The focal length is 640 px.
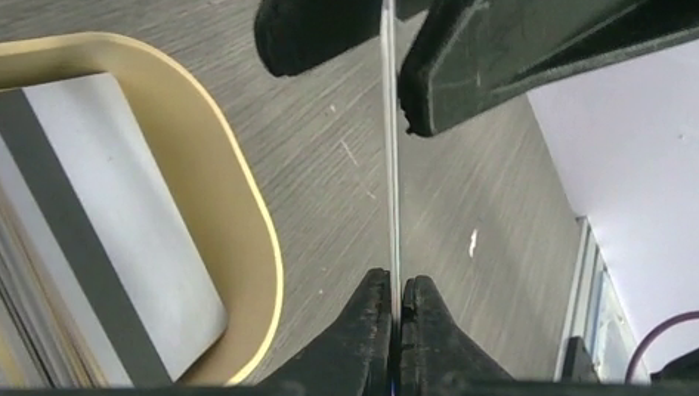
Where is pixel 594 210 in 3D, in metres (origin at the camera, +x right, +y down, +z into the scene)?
(0.294, 0.015, 0.740)

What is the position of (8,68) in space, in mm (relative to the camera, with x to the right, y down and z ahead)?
(-81, -31, 160)

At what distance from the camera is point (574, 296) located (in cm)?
62.1

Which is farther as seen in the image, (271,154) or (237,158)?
(271,154)

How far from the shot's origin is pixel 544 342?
1.711 ft

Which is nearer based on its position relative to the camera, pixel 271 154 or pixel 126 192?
pixel 126 192

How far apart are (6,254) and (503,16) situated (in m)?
0.125

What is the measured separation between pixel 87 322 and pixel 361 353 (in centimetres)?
9.4

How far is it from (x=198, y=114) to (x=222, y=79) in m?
0.079

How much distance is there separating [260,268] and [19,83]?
8.6 cm

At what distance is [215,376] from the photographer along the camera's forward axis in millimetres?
185

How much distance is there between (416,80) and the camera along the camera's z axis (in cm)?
10.1

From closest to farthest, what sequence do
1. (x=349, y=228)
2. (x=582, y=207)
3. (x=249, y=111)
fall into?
(x=249, y=111) < (x=349, y=228) < (x=582, y=207)

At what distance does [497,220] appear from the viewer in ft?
1.641

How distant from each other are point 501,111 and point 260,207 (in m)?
0.420

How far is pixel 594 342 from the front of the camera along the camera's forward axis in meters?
0.637

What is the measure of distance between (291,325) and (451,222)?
7.36 inches

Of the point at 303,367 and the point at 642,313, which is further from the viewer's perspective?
the point at 642,313

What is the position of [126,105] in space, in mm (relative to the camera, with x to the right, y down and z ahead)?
(-65, -27, 194)

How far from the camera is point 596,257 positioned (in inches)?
28.75

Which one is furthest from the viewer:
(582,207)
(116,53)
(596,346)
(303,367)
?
(582,207)

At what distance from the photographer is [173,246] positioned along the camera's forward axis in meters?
0.195

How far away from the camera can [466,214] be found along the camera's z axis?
1.493 ft
